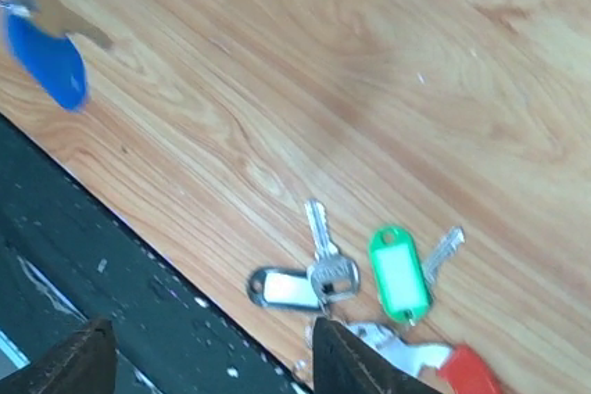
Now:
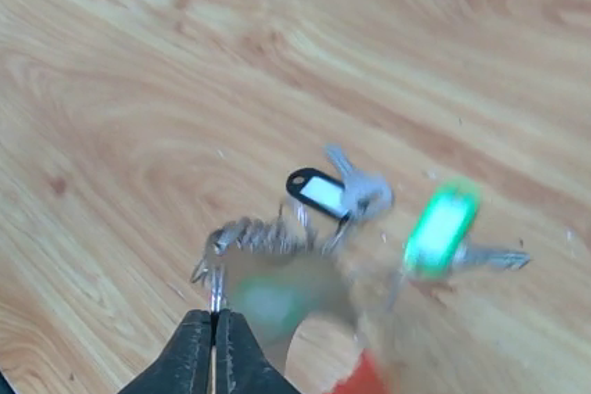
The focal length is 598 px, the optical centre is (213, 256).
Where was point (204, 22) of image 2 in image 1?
out of view
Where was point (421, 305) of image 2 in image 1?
[488, 35]
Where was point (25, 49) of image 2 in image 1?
out of view
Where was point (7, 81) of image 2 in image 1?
out of view
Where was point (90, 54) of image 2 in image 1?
out of view
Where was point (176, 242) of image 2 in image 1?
out of view
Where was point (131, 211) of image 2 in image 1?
out of view
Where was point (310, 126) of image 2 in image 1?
out of view
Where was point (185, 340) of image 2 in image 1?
on the gripper
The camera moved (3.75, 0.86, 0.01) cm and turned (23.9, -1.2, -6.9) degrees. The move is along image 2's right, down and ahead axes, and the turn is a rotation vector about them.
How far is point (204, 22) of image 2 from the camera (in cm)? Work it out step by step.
In image 1: out of view, so can't triangulate
Depth by eye ≈ 41.2 cm
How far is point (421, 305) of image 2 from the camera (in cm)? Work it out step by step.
In image 1: (488, 35)
Lens distortion: small
With the camera's turn undone = (488, 35) rotated by (-23.9, 1.2, 6.9) degrees = (498, 326)
Disparity in x = 498 - 421 = 77 px
Pixels from centre = 498 - 213 = 285 px
Depth = (focal length × move right - pixels from centre × move ahead) / disparity = (598 × 3.75 - 285 × 0.01) / 77 = (2242.5 - 2.85) / 77 = 2239.65 / 77 = 29.1 cm
